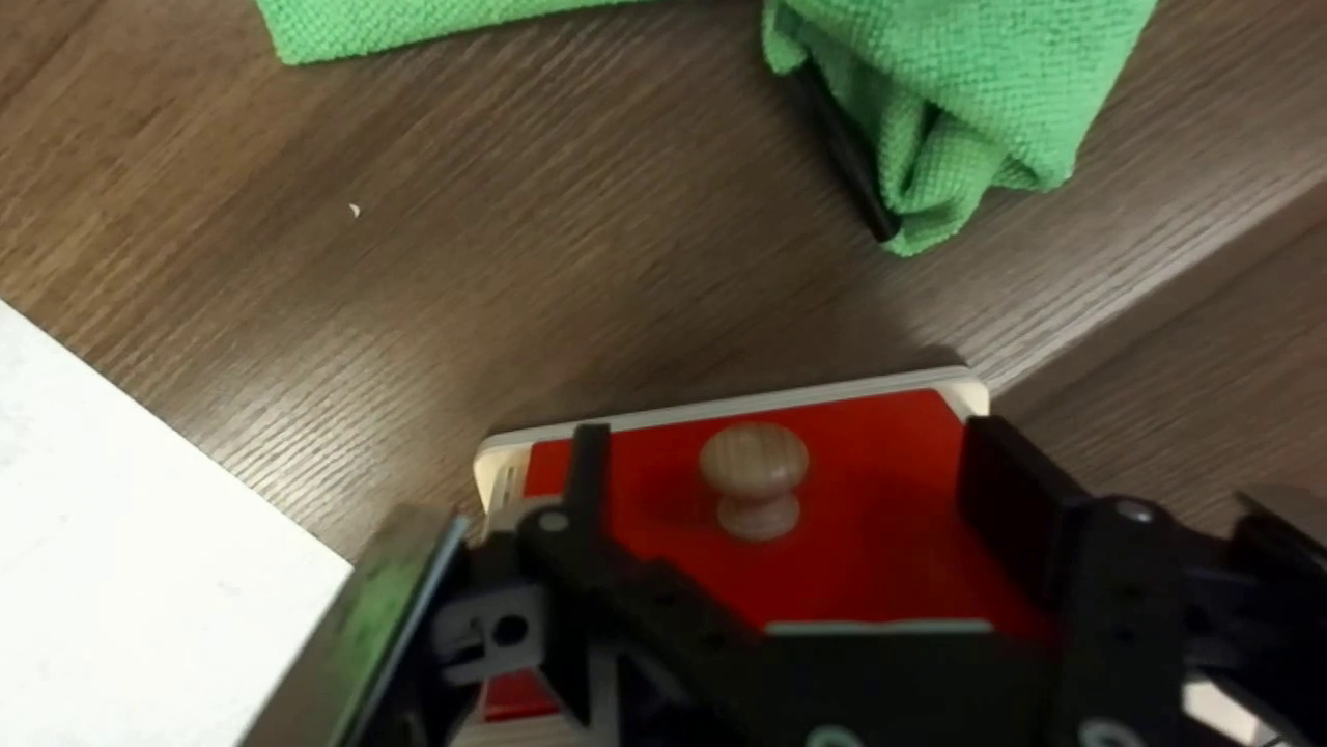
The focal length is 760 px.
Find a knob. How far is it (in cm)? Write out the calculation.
Location: (753, 462)
Endpoints: (754, 422), (754, 543)
Size in pixels = 543 - 422 = 121 px
Real size ≈ 2.7 cm
Depth = focal length · real size / size in pixels = 760 · 2.7 / 121 = 17.0 cm
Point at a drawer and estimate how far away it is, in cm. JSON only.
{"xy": [875, 507], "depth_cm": 16.5}
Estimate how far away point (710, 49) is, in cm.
17.7
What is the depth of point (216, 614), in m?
1.209
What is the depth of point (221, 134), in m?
0.185
